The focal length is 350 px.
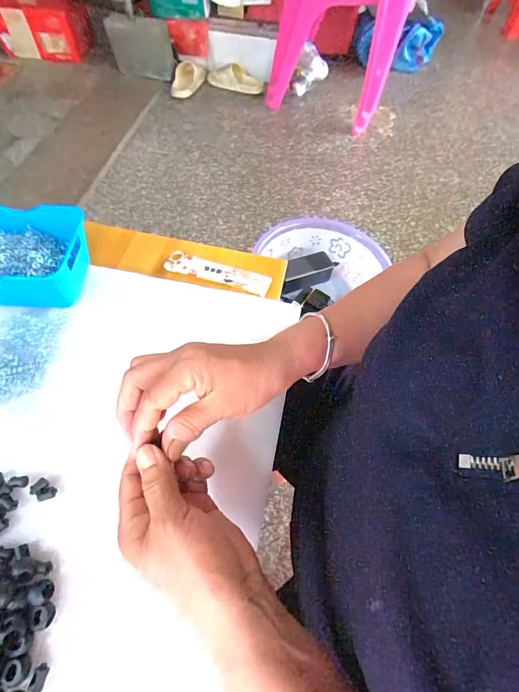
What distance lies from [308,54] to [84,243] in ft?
4.881

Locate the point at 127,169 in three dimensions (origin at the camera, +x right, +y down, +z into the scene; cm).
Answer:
(-48.3, -64.5, 127.9)

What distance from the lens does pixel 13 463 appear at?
322 millimetres

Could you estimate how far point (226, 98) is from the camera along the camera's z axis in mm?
1539

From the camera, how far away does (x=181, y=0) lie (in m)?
1.269

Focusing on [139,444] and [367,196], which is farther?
[367,196]

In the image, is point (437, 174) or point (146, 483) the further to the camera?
point (437, 174)

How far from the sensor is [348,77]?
5.090ft

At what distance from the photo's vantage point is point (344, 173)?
135.0 cm

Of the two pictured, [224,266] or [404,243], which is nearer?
[224,266]

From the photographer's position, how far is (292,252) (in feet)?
2.718

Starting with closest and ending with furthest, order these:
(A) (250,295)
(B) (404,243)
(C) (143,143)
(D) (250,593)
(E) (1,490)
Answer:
(D) (250,593), (E) (1,490), (A) (250,295), (B) (404,243), (C) (143,143)

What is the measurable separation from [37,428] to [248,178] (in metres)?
1.183

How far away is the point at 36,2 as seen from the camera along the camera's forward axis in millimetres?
1356

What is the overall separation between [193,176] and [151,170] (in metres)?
0.160

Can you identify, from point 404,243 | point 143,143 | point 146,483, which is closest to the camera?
point 146,483

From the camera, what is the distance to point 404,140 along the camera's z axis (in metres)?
1.440

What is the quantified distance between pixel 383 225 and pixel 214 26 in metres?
1.014

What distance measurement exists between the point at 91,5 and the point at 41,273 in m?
1.536

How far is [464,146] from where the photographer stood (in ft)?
4.731

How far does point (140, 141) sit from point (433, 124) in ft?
4.011

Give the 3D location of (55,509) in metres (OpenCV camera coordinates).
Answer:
(-0.181, 0.145, 0.311)

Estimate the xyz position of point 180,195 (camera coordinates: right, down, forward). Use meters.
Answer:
(-0.277, -0.528, 1.236)
